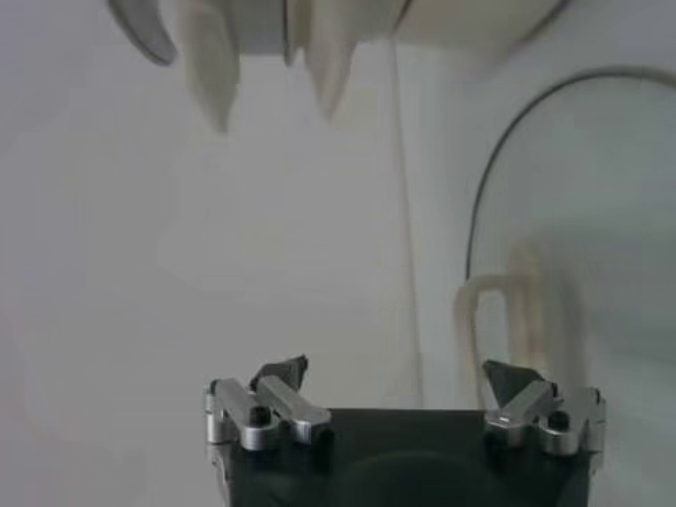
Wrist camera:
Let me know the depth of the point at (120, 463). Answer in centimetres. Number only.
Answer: 54.1
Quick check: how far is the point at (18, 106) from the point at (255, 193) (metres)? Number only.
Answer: 0.271
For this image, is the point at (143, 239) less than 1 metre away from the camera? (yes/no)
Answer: yes
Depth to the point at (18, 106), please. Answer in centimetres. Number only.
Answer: 53.0
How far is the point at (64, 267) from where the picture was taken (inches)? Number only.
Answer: 21.0
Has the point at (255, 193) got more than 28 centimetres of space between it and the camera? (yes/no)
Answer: yes
